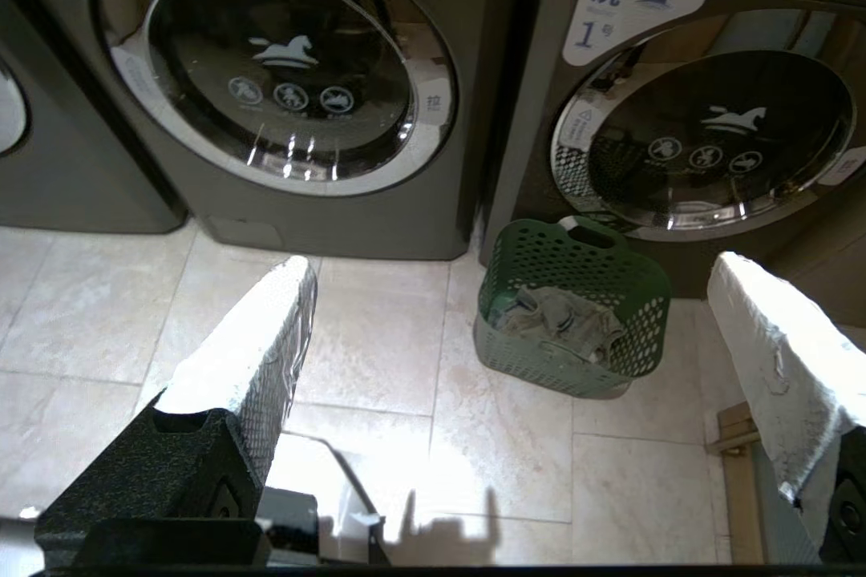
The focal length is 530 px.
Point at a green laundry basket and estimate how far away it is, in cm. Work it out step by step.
Position in the image: (568, 255)
Edges: (549, 388), (602, 226)
Apparent size = √((602 − 549)² + (388 − 226)²) = 170 px
True size ≈ 39.4 cm
Distance = focal length × true size / apparent size = 530 × 39.4 / 170 = 122.8 cm
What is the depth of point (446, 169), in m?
1.039
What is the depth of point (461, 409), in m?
1.238
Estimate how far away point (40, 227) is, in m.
1.311
